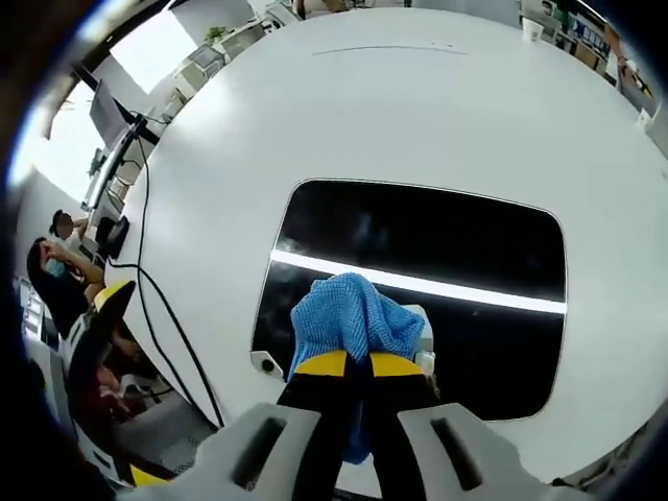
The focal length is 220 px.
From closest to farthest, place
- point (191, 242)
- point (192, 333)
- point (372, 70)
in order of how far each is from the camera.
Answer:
point (192, 333), point (191, 242), point (372, 70)

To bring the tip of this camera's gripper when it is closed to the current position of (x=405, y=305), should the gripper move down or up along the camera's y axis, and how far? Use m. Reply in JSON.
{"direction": "up", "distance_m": 0.023}

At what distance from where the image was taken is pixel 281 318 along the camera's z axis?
146 millimetres

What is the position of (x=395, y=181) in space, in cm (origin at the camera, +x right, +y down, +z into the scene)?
(3.8, -5.6, 16.2)

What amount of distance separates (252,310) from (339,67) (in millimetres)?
357

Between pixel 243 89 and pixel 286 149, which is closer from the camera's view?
pixel 286 149

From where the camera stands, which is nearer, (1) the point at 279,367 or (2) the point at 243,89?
(1) the point at 279,367

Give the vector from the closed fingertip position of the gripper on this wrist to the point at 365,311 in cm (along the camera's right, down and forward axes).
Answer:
(-0.2, -2.5, -1.8)

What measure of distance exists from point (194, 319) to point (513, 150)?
34.9 centimetres

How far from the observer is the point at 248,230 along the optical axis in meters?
0.182

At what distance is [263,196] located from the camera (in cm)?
19.0

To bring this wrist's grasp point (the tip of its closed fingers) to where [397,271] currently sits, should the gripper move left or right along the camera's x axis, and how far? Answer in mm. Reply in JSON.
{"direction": "right", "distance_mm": 21}

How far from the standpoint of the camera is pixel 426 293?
13.0 centimetres

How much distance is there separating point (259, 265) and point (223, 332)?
68 millimetres

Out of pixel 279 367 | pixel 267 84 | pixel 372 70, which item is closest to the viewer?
pixel 279 367

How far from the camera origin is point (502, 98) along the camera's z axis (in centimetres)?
17.2

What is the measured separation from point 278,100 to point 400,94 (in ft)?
0.569

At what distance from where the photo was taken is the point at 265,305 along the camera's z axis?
153mm

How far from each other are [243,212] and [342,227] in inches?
4.06

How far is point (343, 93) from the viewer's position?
22.0 cm

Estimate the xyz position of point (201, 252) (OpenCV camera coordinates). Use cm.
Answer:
(-14.9, -0.1, 19.0)

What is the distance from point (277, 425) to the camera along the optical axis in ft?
0.166

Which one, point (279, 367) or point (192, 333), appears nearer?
point (279, 367)

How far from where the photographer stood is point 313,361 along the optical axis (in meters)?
0.090

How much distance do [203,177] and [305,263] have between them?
0.208 m

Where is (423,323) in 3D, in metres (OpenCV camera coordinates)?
(0.042, 0.038, 0.110)

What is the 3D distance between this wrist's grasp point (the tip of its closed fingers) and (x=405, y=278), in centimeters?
4.8
